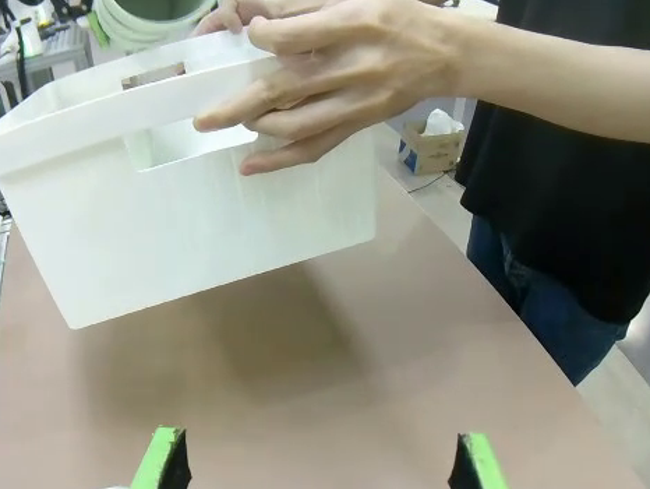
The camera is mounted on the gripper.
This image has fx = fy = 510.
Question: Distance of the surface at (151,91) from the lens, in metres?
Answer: approx. 0.283 m

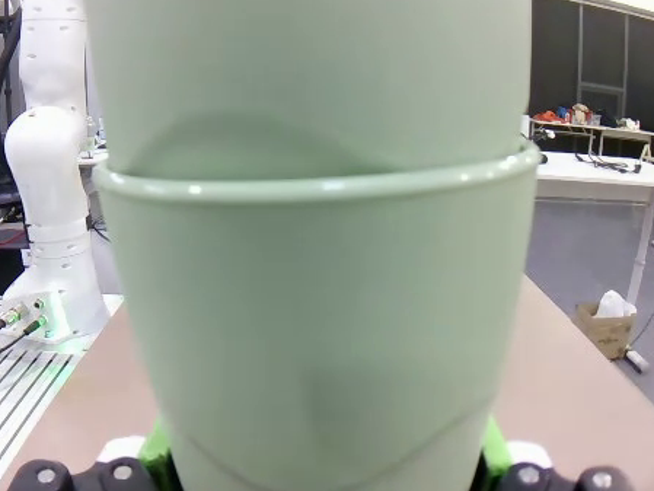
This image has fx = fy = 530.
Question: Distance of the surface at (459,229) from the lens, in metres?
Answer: approx. 0.066 m

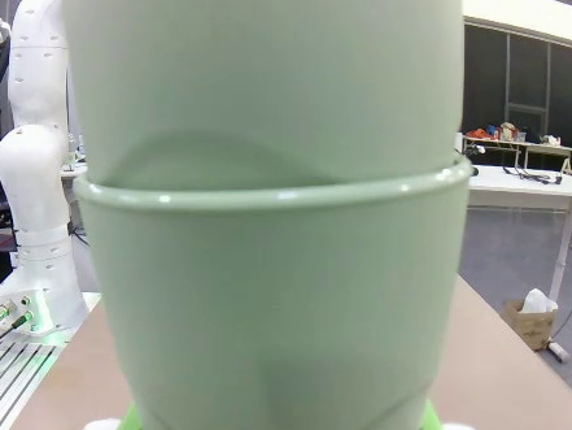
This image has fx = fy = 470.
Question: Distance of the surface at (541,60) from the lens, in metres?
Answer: approx. 5.317 m

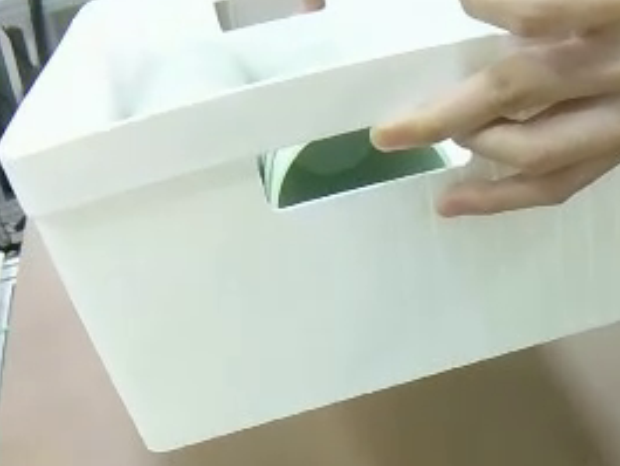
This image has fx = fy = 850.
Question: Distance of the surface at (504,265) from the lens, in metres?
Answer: approx. 0.387 m

